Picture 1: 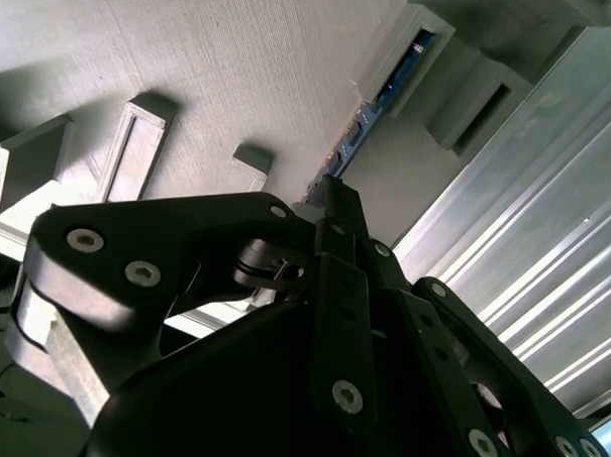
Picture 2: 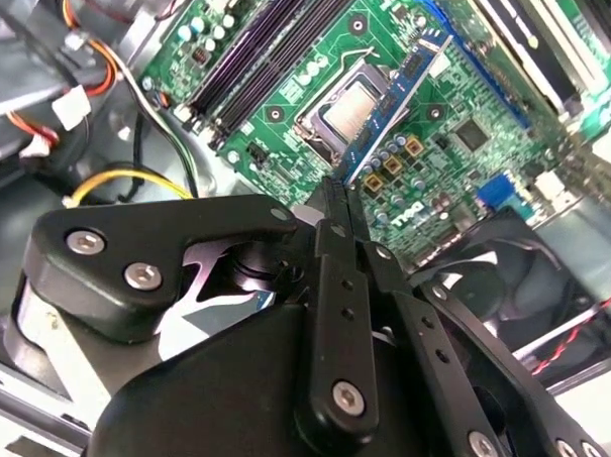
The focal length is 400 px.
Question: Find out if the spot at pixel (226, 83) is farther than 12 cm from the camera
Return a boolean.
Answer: true

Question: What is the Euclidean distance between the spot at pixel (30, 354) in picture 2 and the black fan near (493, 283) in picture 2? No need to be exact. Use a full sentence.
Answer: Between the spot at pixel (30, 354) in picture 2 and the black fan near (493, 283) in picture 2, the distance is 20 cm.

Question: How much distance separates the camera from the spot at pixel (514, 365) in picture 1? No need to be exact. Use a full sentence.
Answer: The distance between the lens and the spot at pixel (514, 365) in picture 1 is 10 cm.

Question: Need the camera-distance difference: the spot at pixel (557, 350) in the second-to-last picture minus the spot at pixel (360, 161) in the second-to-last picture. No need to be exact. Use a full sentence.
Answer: Measured from the camera, the spot at pixel (557, 350) in the second-to-last picture sits behind the spot at pixel (360, 161) in the second-to-last picture by 6 cm.

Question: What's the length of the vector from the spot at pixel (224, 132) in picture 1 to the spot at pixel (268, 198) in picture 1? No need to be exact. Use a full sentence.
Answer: distance from the spot at pixel (224, 132) in picture 1 to the spot at pixel (268, 198) in picture 1 is roughly 7 cm

